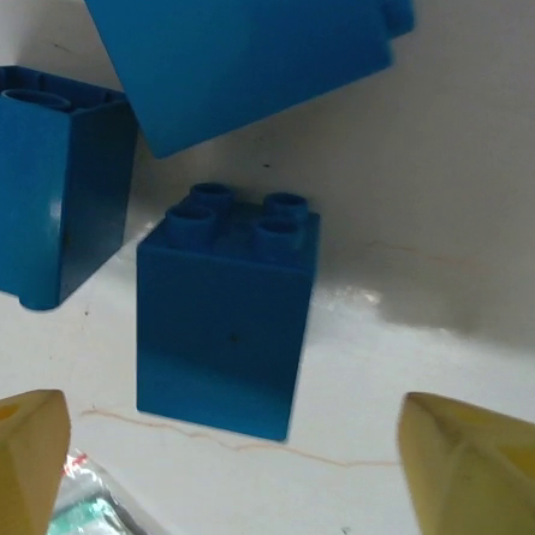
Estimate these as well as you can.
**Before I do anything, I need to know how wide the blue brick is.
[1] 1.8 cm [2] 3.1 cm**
[2] 3.1 cm

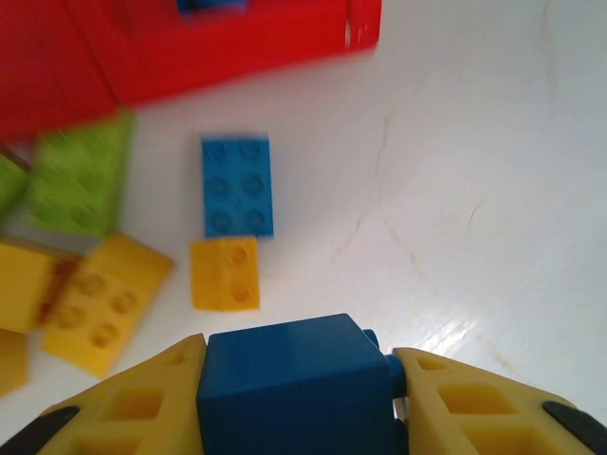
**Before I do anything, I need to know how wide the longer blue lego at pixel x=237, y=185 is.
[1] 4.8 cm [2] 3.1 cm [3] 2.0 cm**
[2] 3.1 cm

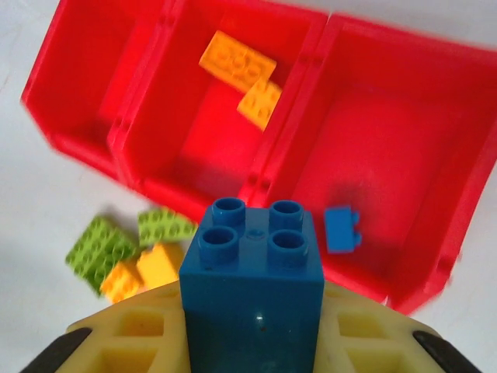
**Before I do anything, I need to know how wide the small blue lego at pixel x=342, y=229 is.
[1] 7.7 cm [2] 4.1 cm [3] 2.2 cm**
[3] 2.2 cm

